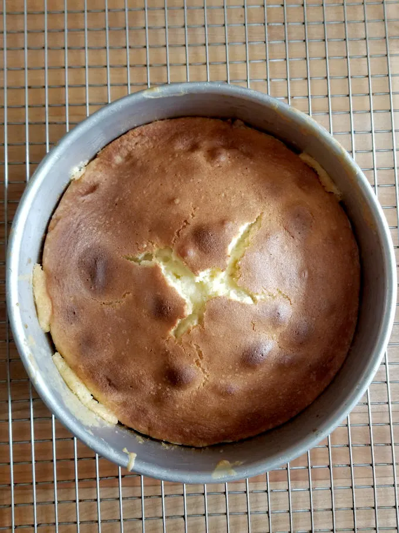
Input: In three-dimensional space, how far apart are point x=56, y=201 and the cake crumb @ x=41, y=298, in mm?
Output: 60 mm
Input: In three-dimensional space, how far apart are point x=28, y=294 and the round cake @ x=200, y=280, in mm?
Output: 105 mm
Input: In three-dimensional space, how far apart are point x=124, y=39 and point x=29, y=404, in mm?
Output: 256 mm
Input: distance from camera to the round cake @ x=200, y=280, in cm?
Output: 44.4 cm
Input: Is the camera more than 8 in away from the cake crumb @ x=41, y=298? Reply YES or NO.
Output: YES
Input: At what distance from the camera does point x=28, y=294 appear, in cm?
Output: 46.3 cm
